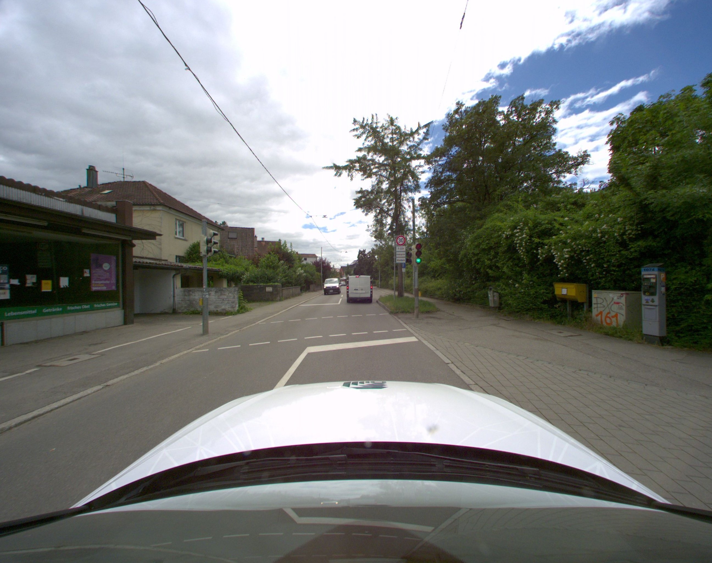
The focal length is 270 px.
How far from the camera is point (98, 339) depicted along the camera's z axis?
7.27m

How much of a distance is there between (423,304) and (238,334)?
8942 millimetres

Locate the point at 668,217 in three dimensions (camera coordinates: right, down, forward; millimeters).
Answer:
(6537, -1309, 5666)

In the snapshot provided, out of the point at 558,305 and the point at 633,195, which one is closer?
the point at 633,195

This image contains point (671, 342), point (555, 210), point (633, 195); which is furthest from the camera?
point (555, 210)

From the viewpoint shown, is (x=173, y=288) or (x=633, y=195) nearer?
(x=633, y=195)

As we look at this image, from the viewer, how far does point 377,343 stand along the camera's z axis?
657cm

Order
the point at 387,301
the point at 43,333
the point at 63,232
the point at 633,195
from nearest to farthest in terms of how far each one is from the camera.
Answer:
1. the point at 633,195
2. the point at 43,333
3. the point at 63,232
4. the point at 387,301

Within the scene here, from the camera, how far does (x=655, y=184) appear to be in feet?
19.8

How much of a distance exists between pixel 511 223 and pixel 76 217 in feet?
43.7

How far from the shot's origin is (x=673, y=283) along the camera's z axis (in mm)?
6304

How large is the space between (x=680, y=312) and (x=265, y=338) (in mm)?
10361

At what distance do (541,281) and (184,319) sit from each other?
14488 mm

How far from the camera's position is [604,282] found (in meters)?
8.07

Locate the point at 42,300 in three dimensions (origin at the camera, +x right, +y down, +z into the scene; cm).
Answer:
(-1160, 74, 969)

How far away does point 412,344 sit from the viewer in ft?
21.3

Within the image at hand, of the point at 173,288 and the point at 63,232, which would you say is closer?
the point at 63,232

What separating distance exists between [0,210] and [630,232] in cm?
1495

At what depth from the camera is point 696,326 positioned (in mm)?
6014

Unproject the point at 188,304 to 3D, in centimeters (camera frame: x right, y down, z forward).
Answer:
(-867, 120, 1336)

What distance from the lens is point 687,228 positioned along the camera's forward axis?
5863mm

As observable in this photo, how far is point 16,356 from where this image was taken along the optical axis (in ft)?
18.6

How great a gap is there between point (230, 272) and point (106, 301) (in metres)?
8.68
